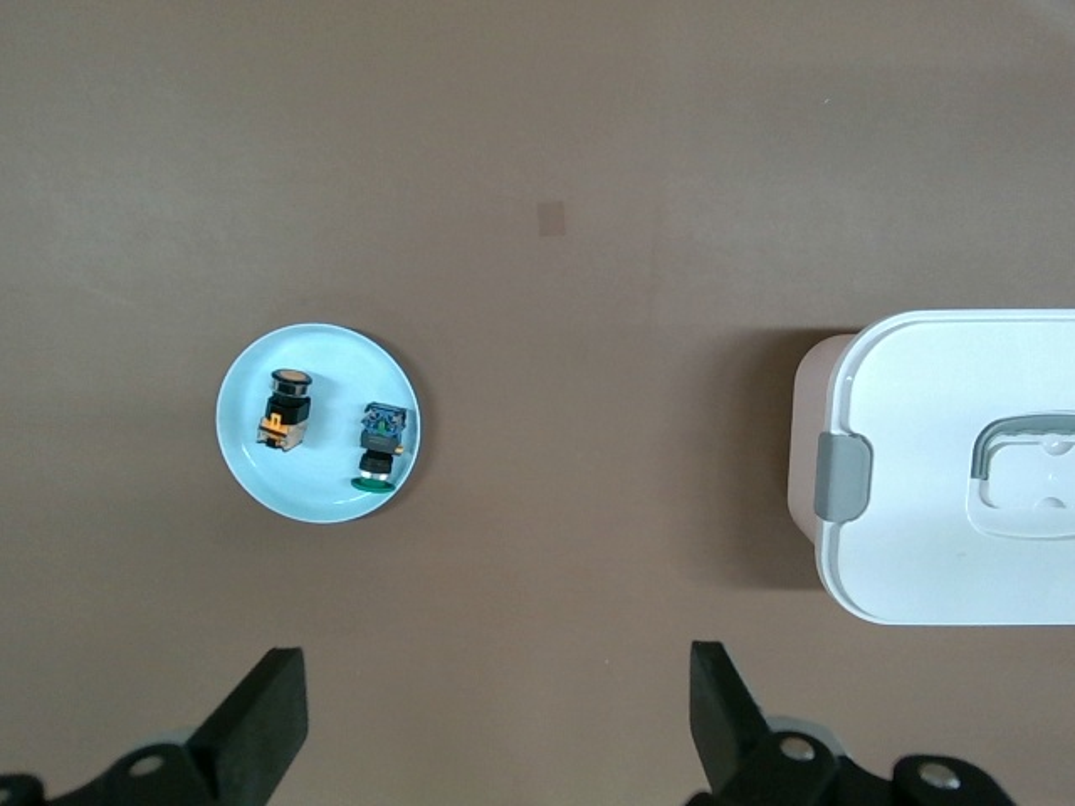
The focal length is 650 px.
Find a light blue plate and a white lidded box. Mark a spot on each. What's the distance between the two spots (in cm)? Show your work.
Light blue plate: at (321, 494), depth ≈ 61.6 cm
White lidded box: at (958, 479), depth ≈ 47.2 cm
Difference across the image ≈ 51.4 cm
Depth difference = 61.6 − 47.2 = 14.4 cm
Distance = √(difference across the image² + depth difference²) = √(51.4² + 14.4²) = 53.4 cm
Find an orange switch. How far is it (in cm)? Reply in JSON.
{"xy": [288, 408], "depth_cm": 56.8}
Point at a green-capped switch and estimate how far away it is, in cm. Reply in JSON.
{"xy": [383, 447], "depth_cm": 58.3}
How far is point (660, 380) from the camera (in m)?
0.608
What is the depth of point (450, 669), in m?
0.651
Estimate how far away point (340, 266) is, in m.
0.584
